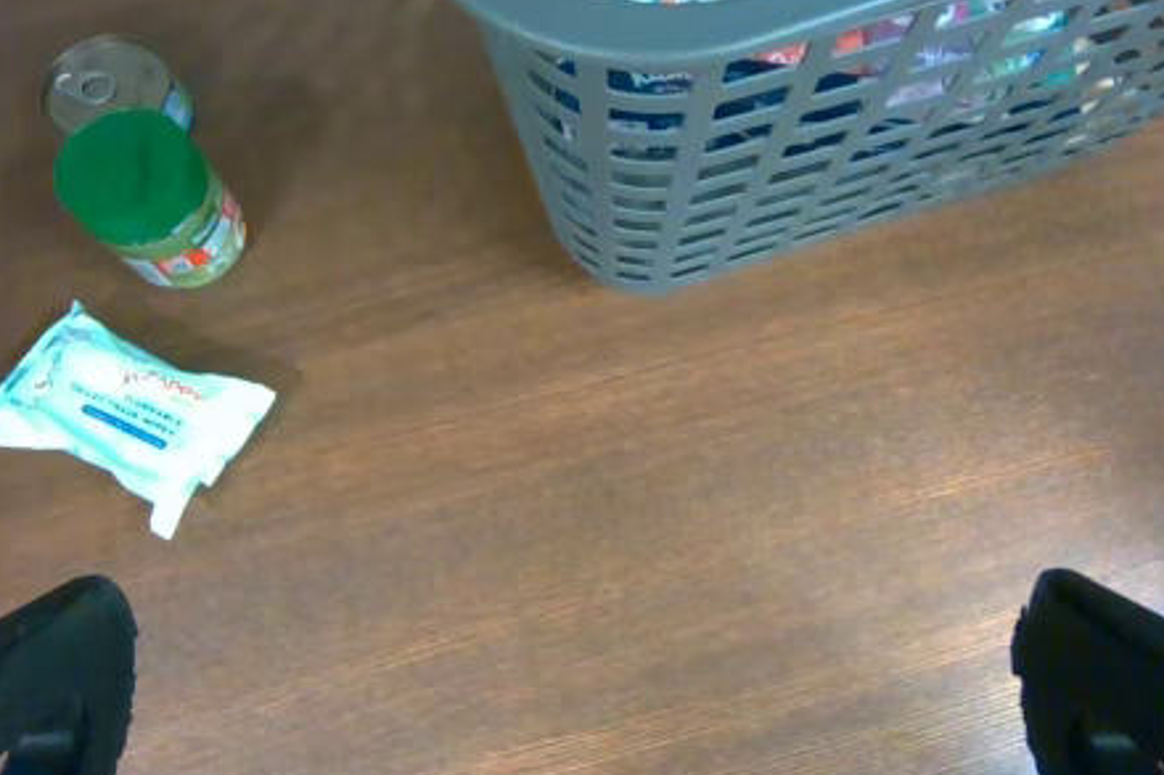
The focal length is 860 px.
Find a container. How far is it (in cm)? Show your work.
Location: (141, 189)
Endpoints: (87, 126), (219, 274)
Size in pixels = √((219 - 87)² + (274 - 126)²) = 198 px
Physical size ≈ 9.7 cm
Distance = focal length × physical size / size in pixels = 860 × 9.7 / 198 = 42.1 cm
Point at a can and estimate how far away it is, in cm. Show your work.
Location: (107, 78)
Endpoints: (43, 85), (178, 82)
Size in pixels = √((178 - 43)² + (85 - 82)²) = 135 px
Physical size ≈ 7.6 cm
Distance = focal length × physical size / size in pixels = 860 × 7.6 / 135 = 48.4 cm
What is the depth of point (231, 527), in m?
0.434
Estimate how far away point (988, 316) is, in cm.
48.2
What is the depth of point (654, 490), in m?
0.444
